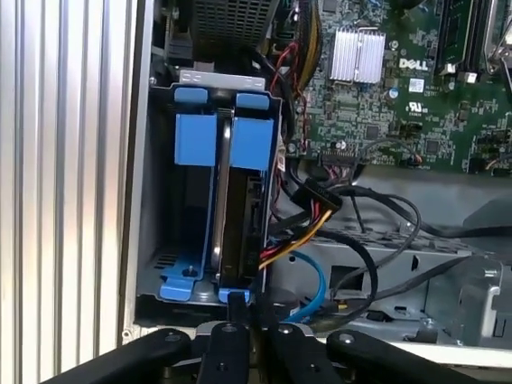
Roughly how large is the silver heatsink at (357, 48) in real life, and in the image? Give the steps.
Real size ≈ 4.5 cm
Endpoints: (354, 81), (360, 29)
Apparent size = sqrt((360 - 354)^2 + (81 - 29)^2) = 52 px
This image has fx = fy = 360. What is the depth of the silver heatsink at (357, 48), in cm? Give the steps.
Depth = focal length * real size / apparent size = 360 * 4.5 / 52 = 31.2 cm
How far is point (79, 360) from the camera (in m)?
0.37
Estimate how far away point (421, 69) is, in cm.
32.0
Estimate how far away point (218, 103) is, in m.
0.19
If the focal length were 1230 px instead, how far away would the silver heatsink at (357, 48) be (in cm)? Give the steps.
Depth = focal length * real size / apparent size = 1230 * 4.5 / 52 = 106.4 cm
